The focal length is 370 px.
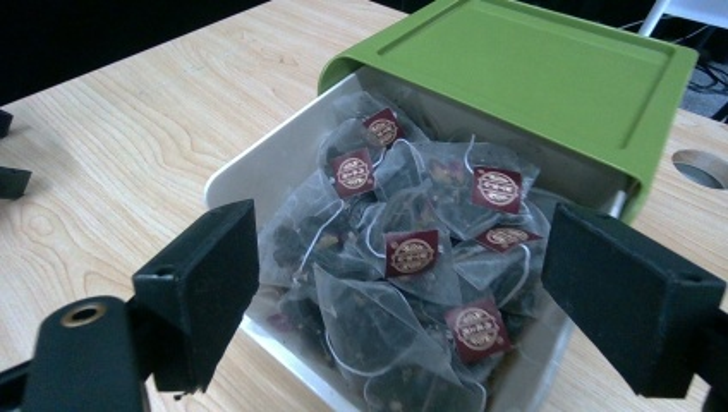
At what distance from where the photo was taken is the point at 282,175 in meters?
0.181

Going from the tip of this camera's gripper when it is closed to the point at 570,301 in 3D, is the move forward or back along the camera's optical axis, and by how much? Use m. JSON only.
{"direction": "back", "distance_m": 0.026}

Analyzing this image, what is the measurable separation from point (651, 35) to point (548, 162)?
6.609 feet

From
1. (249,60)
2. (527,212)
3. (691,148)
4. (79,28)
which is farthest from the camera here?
(79,28)

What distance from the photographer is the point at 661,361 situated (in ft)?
0.211

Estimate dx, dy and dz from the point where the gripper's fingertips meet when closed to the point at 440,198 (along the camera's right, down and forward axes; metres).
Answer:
(0.025, -0.010, 0.050)

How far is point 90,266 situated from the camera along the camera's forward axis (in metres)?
0.249

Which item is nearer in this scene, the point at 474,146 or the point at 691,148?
the point at 474,146

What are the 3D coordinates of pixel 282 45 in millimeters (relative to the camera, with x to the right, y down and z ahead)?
(-99, -195, 454)

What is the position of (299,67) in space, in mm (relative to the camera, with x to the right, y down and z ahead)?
(-72, -155, 419)

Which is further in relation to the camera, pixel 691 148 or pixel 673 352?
pixel 691 148

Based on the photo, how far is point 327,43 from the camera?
45.8 centimetres

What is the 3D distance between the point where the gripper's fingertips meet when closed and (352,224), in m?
0.064

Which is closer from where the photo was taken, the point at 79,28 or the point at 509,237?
the point at 509,237

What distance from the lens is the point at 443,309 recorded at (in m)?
0.147

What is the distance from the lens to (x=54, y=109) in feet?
1.194

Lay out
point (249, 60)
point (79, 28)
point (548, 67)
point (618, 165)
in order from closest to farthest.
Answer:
point (618, 165)
point (548, 67)
point (249, 60)
point (79, 28)

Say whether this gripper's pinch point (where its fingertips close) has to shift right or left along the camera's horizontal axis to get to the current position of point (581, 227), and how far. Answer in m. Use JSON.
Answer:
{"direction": "right", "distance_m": 0.039}

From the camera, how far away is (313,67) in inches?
16.53

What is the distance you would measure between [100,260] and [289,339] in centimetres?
17.2

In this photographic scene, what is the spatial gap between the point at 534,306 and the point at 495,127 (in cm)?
8.1

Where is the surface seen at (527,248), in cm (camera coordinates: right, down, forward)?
(6.0, 1.6, 13.7)

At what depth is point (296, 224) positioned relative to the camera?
6.53 inches

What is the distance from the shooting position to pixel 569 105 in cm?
16.3

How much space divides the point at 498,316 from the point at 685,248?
0.717ft

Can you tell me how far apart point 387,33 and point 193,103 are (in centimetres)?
25.3

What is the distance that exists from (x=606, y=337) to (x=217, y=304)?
0.260ft
